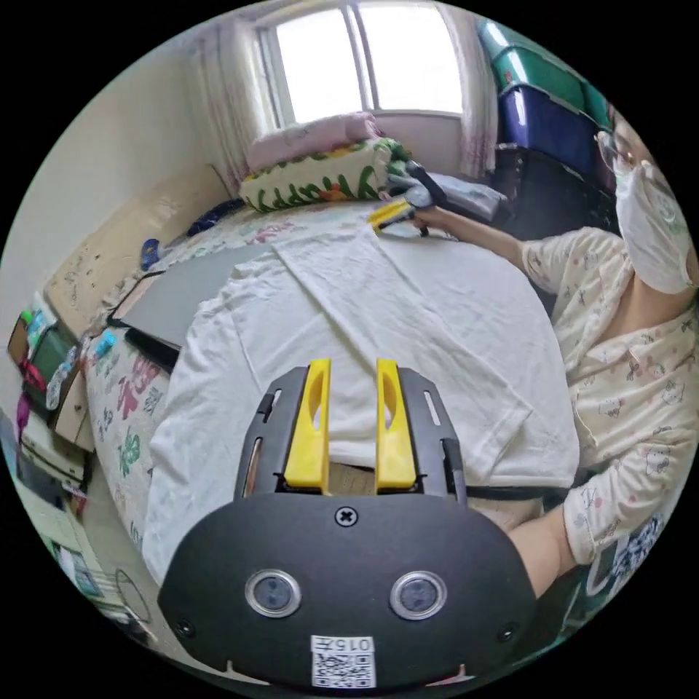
The range from the camera to the surface at <169, 342> is 0.713 metres.
Relative to the camera, the surface at <502, 245> sits at a depth of 0.722 metres.
The surface at <209, 438> lies at roughly 0.430 metres from the camera.
